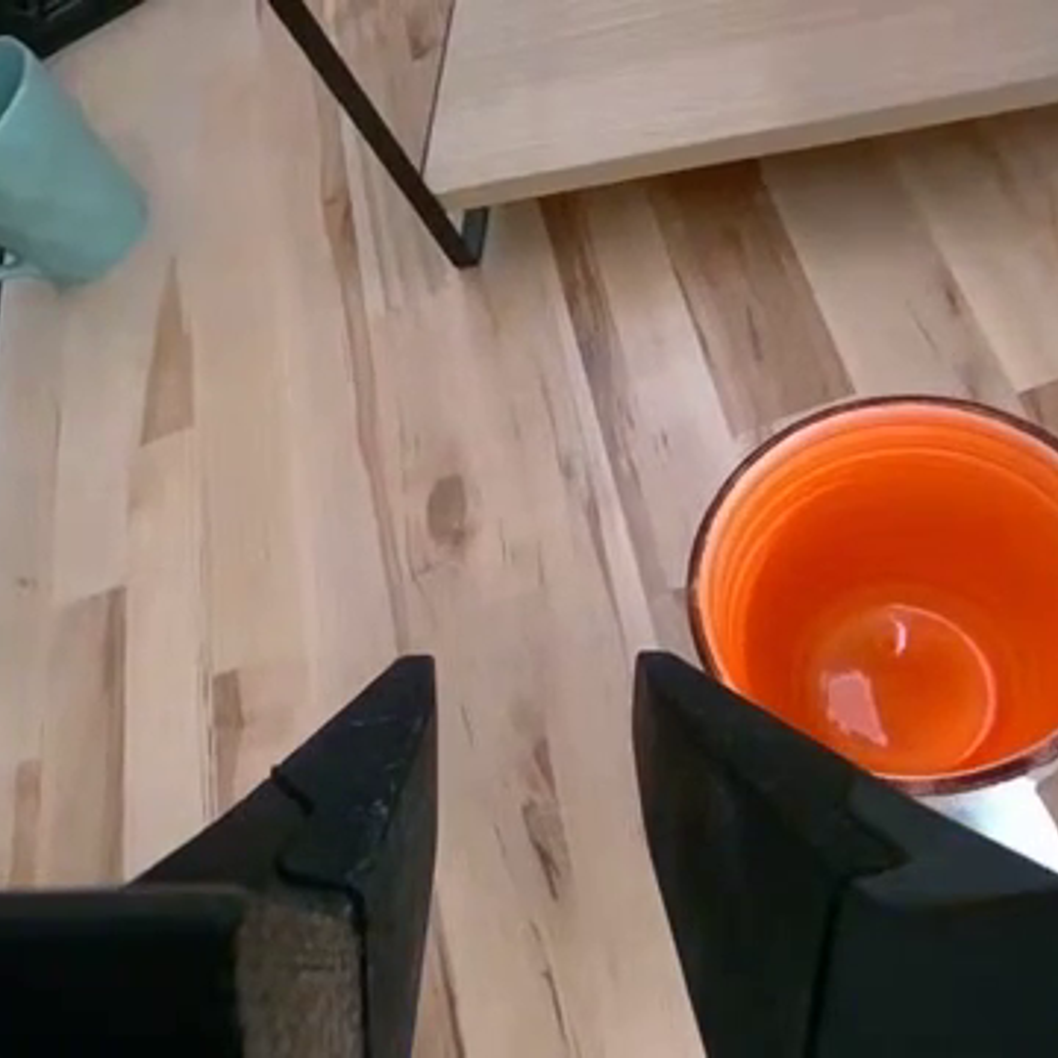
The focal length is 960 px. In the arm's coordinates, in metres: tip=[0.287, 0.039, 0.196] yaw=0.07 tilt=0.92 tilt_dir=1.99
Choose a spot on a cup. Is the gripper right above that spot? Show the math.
Cup: pixel (7, 163)
Where the gripper would land: (781, 897)
Error right in the image ≈ -0.290 m
Error up in the image ≈ 0.328 m
Image right, in the arm's axes = (cos(yaw), sin(yaw)) = (cos(0.07), sin(0.07)) = (0.998, 0.070)
Image up, in the arm's axes = (-sin(yaw), cos(yaw)) = (-0.070, 0.998)
Move = error right × image right + error up × image up = -0.290 × (0.998, 0.070) + 0.328 × (-0.070, 0.998) = (-0.312, 0.307) m
New position = tip + move = (0.287, 0.039) + (-0.312, 0.307) = (-0.025, 0.346) m
Length of the move = √((-0.312)² + 0.307²) = 0.438 m
Lined up (within 0.02 m)? 0.438 ≥ 0.02, so no
